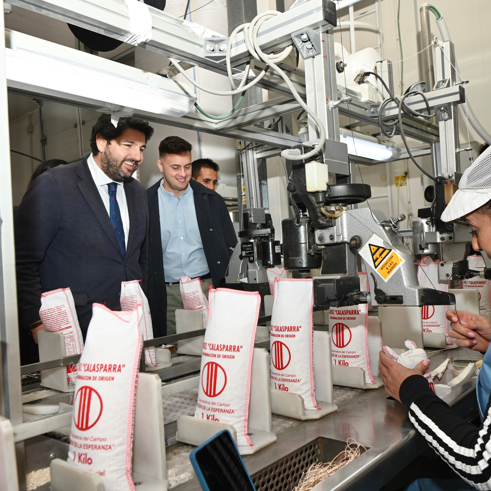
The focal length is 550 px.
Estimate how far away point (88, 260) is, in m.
1.970
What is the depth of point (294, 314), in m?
1.204
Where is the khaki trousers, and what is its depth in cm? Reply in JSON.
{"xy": [177, 303], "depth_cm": 251.9}
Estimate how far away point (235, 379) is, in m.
1.047
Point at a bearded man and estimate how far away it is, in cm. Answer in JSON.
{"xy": [85, 229], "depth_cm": 197.3}
